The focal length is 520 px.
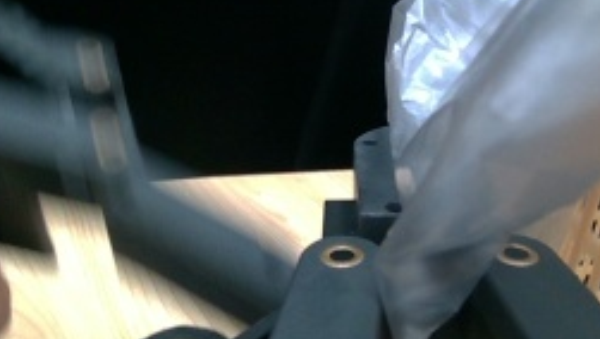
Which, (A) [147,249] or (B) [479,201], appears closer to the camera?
(B) [479,201]

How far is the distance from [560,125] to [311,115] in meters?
1.227

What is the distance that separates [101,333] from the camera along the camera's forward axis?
316mm

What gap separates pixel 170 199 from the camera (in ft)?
0.370

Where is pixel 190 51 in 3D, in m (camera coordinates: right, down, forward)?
(-0.225, -0.247, 1.096)

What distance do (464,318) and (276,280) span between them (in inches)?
1.87

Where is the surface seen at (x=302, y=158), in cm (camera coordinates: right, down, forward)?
(0.9, -2.9, 131.3)

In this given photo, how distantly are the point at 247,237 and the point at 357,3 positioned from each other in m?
1.193

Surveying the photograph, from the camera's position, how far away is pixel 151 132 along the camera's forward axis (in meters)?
1.126

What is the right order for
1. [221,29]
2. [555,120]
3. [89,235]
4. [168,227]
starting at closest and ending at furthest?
[555,120] → [168,227] → [89,235] → [221,29]

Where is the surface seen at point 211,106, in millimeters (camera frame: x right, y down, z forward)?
(-190, -141, 1163)

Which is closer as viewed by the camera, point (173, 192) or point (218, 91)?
point (173, 192)

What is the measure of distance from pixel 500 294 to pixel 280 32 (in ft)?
3.785

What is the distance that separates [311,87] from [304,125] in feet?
0.318

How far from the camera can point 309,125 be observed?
4.224 feet

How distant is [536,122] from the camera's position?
5.9 cm

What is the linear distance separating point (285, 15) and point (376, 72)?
29.2 cm

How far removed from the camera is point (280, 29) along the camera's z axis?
116.7 centimetres

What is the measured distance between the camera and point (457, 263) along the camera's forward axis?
0.070 meters

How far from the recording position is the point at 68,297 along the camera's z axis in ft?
1.103

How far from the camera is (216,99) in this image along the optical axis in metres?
1.162

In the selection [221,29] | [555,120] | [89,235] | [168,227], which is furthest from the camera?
[221,29]

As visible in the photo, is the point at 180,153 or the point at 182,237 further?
the point at 180,153
